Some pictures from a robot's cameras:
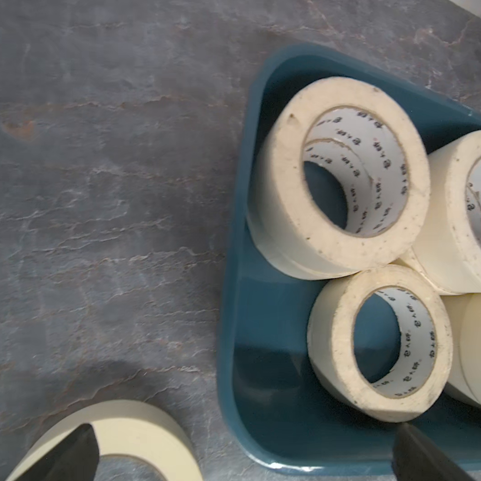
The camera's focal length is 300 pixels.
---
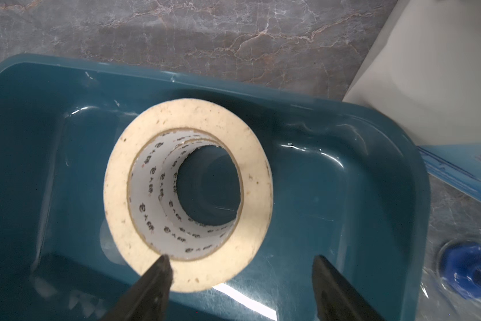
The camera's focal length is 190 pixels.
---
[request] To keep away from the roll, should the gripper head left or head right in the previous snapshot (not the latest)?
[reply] Left.
